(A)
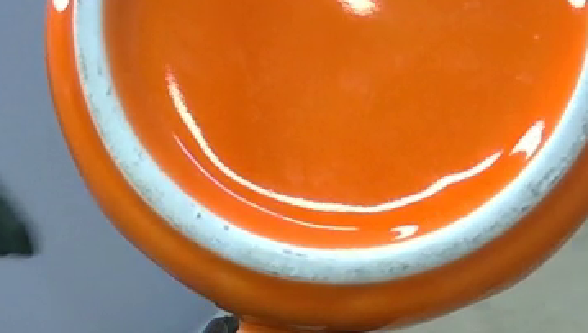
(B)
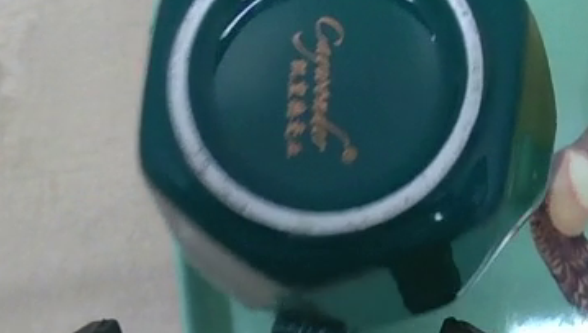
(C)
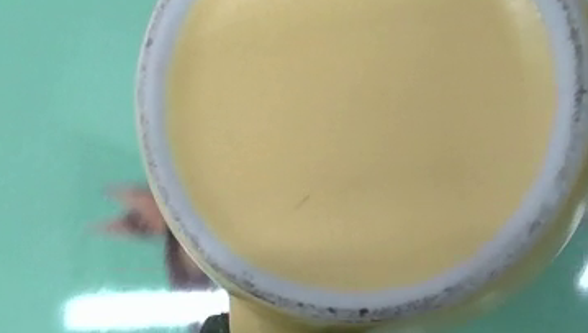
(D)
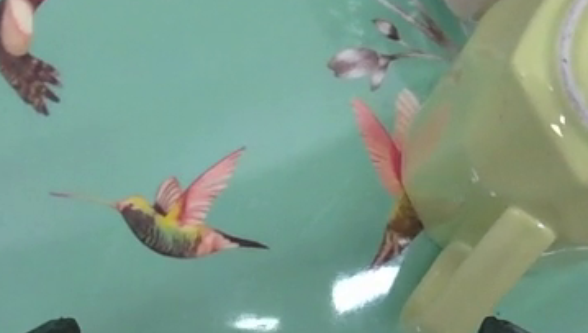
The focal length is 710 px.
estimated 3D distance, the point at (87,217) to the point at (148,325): 47 mm
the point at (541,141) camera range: 164 mm
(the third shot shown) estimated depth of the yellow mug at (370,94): 90 mm
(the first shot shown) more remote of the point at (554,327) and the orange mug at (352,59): The point at (554,327)
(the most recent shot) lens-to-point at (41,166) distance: 274 mm
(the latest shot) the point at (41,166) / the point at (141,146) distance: 39 mm
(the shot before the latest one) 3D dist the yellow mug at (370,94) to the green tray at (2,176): 184 mm
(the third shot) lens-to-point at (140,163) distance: 223 mm
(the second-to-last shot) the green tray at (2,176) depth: 238 mm
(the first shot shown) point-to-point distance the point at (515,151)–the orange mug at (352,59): 28 mm
